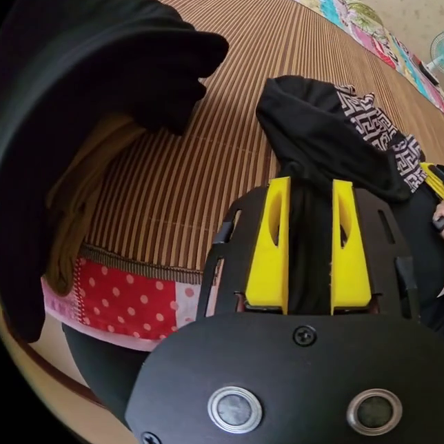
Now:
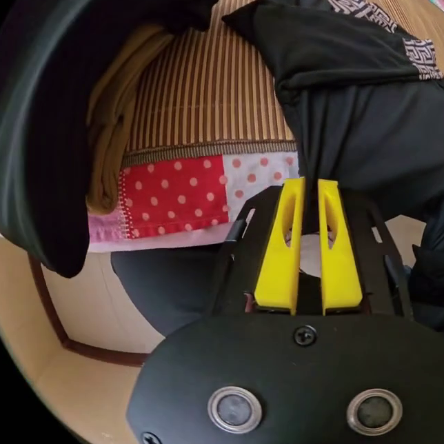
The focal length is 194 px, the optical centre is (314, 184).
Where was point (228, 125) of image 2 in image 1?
[185, 250]
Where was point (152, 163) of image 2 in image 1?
[106, 265]
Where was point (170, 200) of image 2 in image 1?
[121, 307]
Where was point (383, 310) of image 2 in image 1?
on the gripper
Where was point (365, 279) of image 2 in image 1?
on the gripper
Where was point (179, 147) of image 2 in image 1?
[133, 261]
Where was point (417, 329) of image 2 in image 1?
on the gripper
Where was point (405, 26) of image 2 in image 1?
[399, 129]
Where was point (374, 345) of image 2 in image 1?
on the gripper
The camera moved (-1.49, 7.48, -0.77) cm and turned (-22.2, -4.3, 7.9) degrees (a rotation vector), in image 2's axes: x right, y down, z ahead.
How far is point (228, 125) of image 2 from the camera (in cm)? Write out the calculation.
Match in image 1: (185, 250)
Lens distortion: too large to triangulate
Depth ≈ 18.5 cm
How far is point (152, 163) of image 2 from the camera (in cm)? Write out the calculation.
Match in image 1: (106, 265)
Lens distortion: too large to triangulate
Depth ≈ 15.4 cm
